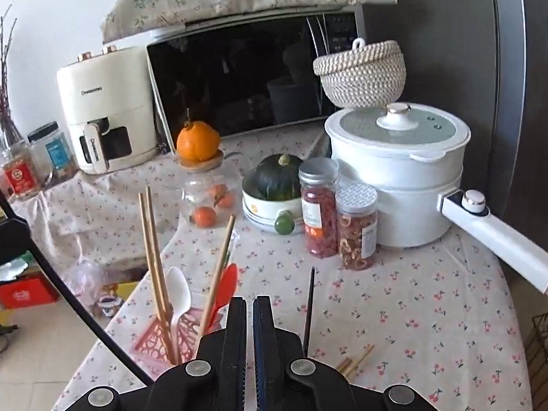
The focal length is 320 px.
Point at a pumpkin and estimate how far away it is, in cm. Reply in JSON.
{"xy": [199, 141], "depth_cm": 53.3}
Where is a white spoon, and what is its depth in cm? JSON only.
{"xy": [179, 294], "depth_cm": 31.8}
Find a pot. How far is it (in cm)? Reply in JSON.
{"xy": [406, 151], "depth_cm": 35.5}
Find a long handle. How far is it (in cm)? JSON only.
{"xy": [520, 252], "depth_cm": 27.5}
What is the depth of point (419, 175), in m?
0.37
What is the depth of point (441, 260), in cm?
42.6
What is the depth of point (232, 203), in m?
0.65
